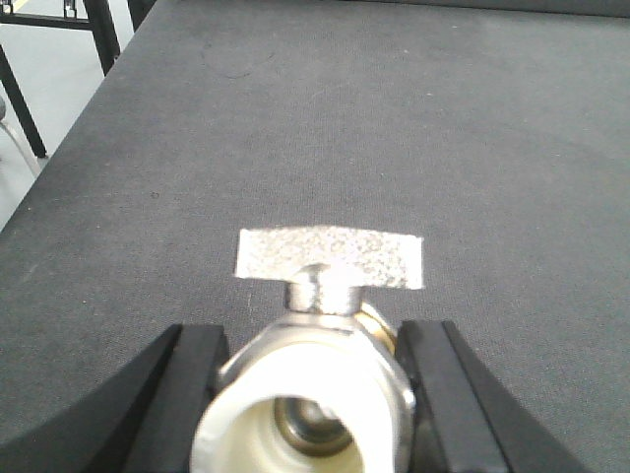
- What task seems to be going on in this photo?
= A gripper seems to be holding or reaching around a metal valve, perhaps to pick it up or move it.
- How far into the scene is the spot at x=394, y=118, counting from the camera (millimeters)?
= 607
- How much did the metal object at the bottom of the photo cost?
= Can't tell from the photo.
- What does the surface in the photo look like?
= It is a flat, dark grey surface with a few faint marks.
